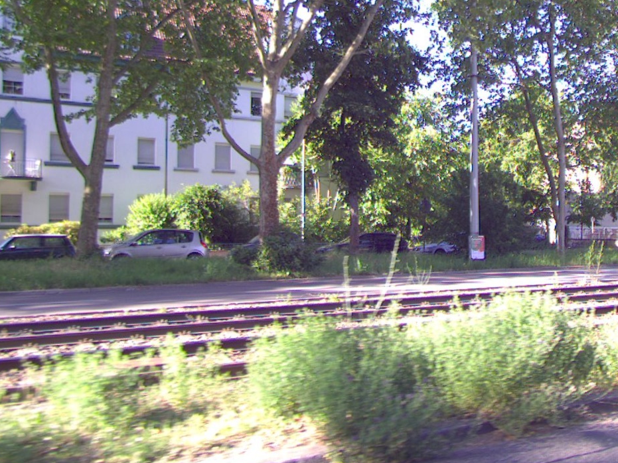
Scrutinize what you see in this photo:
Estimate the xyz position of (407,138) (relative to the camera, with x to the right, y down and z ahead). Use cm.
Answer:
(633, -573, 4134)

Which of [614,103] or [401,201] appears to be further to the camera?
[401,201]

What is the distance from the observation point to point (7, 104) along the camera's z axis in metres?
37.0

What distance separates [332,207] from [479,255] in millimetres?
21676

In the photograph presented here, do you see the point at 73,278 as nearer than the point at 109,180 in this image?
Yes

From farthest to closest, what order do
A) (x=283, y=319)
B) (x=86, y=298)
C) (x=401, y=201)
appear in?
1. (x=401, y=201)
2. (x=86, y=298)
3. (x=283, y=319)

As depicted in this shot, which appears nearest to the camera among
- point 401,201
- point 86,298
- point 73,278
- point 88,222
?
point 86,298

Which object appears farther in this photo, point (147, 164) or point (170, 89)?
point (147, 164)

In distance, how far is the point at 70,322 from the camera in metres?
10.5

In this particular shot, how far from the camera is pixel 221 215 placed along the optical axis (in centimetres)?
3785

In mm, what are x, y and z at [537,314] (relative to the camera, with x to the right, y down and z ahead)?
(1903, 663, 5267)

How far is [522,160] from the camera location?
2166 inches

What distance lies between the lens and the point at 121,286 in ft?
55.6

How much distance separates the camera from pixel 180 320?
32.2 feet

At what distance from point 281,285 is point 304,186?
28.5 metres

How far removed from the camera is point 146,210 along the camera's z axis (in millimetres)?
37540

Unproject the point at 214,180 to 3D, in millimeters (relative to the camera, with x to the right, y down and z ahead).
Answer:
(-5687, -3039, 41545)

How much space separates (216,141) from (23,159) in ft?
34.5

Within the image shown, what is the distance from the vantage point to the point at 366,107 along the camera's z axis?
85.7 ft

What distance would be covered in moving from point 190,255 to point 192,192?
1323 cm

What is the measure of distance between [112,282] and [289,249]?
5365 millimetres

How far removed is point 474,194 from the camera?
81.4ft

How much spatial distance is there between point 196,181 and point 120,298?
80.1 feet
